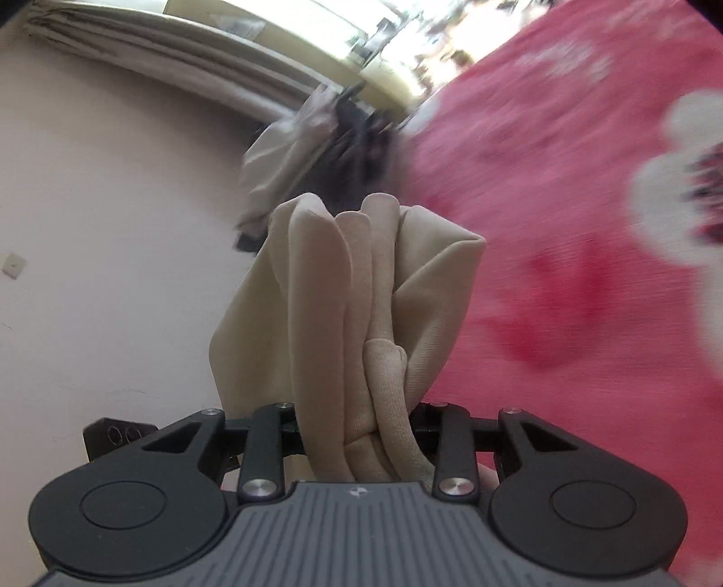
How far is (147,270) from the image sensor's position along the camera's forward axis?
0.969m

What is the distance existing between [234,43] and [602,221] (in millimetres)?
1561

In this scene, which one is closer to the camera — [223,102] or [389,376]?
[389,376]

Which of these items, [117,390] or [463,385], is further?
[117,390]

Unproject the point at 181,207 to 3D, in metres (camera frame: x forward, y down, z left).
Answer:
(1.109, -0.381, 0.688)

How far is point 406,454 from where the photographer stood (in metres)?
0.086

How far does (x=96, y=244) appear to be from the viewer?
86.2 cm

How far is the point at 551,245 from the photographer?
9.37 inches

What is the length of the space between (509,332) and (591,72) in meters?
0.307

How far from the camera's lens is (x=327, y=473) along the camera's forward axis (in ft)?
0.278

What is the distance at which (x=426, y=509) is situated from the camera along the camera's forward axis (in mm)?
50

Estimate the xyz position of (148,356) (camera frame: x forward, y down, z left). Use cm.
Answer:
(89.6, 15.4, 67.2)

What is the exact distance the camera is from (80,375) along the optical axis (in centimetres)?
73.3

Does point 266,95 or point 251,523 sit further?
point 266,95

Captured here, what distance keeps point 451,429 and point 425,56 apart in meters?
2.525

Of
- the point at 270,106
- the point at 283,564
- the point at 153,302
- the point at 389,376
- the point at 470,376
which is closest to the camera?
the point at 283,564

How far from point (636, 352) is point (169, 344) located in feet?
3.715

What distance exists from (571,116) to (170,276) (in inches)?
45.97

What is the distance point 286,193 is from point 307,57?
1453 millimetres

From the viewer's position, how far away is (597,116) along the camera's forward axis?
0.220 metres

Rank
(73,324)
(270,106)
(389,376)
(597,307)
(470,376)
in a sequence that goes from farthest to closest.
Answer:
(270,106), (73,324), (470,376), (597,307), (389,376)

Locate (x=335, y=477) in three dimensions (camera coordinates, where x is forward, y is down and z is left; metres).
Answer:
(0.086, 0.048, 0.007)

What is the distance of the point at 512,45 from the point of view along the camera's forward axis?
0.356 m
